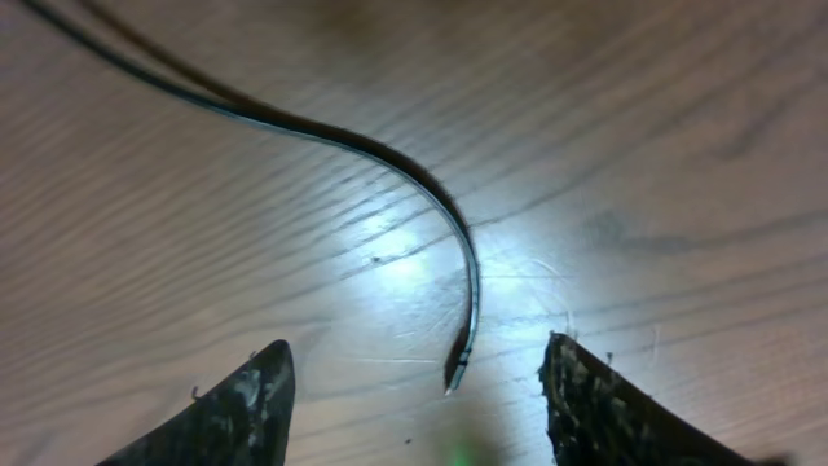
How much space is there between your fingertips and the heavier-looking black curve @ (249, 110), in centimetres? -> 10.9 centimetres.
